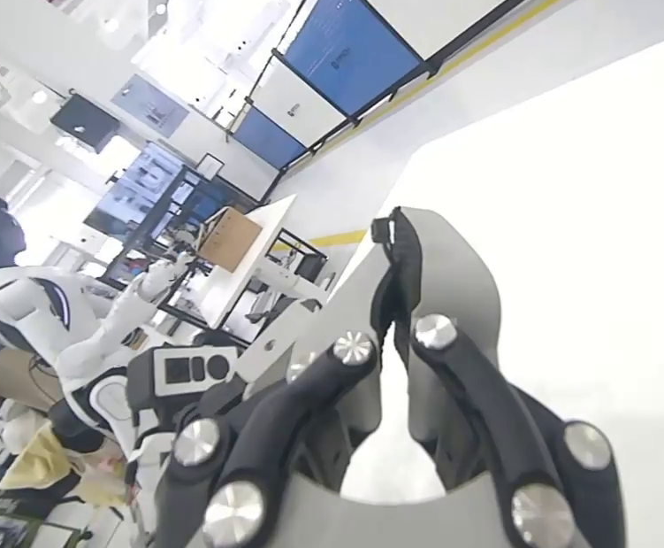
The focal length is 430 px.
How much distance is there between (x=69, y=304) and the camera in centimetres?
158.9

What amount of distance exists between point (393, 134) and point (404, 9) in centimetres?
82.8

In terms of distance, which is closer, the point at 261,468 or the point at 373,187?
the point at 261,468

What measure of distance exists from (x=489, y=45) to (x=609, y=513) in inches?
107.80

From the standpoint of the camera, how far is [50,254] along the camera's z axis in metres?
5.049

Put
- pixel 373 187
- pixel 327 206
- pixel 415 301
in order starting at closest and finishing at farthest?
pixel 415 301 < pixel 373 187 < pixel 327 206

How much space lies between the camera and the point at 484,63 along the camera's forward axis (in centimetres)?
214.1

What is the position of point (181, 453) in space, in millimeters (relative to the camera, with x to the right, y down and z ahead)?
(-25, 31, 78)

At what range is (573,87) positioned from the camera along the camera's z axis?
0.401 meters

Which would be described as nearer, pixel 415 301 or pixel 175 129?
pixel 415 301

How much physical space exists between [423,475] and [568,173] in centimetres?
29.8

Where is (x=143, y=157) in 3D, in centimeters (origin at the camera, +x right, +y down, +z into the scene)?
(-207.1, -136.8, 494.3)

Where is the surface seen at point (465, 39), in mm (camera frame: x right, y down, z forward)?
(932, -1599, 2482)

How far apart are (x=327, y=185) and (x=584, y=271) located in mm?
3405

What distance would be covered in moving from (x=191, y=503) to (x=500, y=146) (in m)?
0.503

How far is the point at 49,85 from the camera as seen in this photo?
462.4cm

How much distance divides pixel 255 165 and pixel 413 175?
497.3 centimetres

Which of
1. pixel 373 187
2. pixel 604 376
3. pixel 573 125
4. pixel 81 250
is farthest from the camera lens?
pixel 81 250

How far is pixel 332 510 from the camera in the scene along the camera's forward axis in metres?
0.064

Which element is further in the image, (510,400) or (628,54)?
(628,54)

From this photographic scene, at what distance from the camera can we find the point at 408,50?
2829mm

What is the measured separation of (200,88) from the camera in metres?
5.353

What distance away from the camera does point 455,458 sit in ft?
0.262
